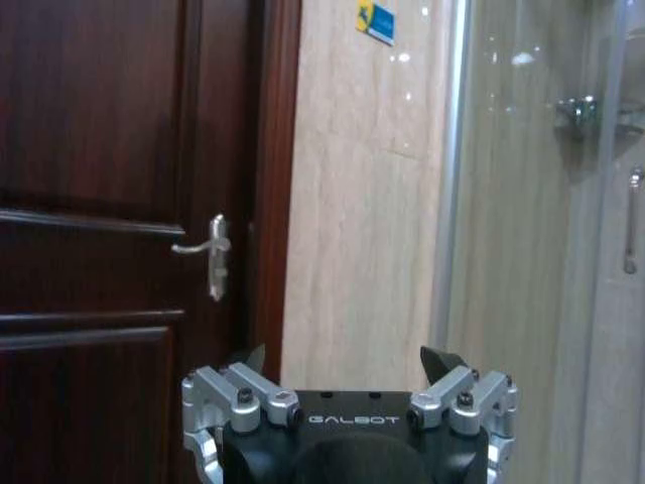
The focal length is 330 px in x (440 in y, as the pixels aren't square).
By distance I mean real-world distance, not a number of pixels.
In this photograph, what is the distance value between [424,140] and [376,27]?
0.272 metres

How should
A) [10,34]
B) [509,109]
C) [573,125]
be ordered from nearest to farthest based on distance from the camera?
[10,34]
[573,125]
[509,109]

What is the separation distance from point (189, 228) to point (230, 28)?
352 millimetres

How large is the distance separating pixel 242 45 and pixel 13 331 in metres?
0.612

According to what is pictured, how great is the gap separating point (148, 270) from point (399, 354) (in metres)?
0.663

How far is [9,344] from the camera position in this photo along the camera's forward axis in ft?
1.874

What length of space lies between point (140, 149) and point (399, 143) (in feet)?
2.070

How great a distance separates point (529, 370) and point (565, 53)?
22.48 inches

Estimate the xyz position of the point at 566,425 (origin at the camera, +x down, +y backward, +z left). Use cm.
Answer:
(29.4, -70.7, -52.2)

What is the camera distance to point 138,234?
665mm

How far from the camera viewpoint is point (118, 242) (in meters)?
0.647

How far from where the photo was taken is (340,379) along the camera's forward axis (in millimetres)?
830

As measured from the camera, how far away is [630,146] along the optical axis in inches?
25.55

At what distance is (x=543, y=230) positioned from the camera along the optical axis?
780 millimetres

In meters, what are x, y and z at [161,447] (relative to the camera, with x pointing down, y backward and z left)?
(0.332, -0.710, 0.364)

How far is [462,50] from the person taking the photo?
0.973 meters

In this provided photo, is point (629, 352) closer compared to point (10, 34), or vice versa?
point (10, 34)

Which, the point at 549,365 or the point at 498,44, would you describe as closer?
the point at 549,365

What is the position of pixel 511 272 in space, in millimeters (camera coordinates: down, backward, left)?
(53, -840, -475)

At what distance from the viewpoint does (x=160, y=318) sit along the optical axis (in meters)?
0.694

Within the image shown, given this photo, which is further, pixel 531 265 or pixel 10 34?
pixel 531 265

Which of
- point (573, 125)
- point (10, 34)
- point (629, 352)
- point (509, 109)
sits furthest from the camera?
point (509, 109)

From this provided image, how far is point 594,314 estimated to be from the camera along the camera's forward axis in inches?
26.59
